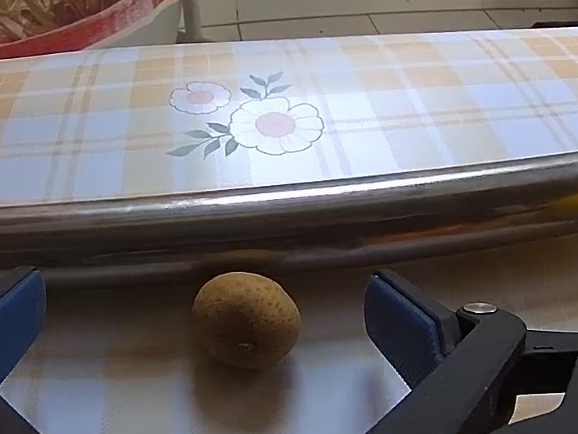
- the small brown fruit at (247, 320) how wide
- ~2.9 cm
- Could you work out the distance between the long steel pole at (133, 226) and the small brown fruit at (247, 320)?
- ~4.5 cm
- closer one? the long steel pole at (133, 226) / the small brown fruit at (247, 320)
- the small brown fruit
